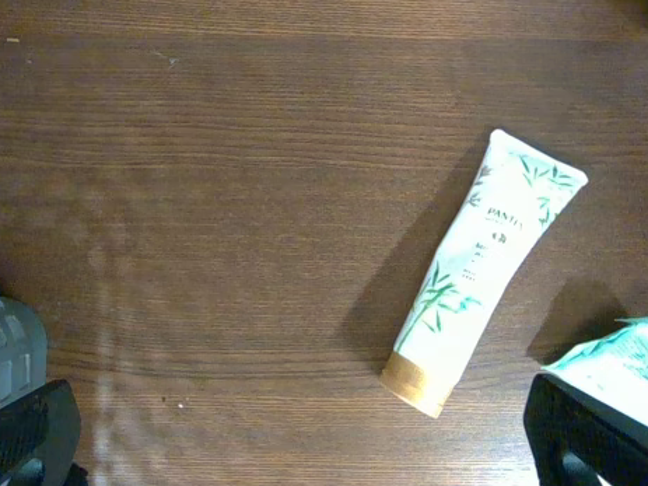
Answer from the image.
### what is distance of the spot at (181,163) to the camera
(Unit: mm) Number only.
352

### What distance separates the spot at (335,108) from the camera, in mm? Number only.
359

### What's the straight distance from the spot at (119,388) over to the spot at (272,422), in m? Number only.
0.121

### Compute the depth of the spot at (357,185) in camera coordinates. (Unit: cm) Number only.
35.8

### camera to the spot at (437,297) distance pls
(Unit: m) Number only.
0.325

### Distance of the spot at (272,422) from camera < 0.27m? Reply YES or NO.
NO

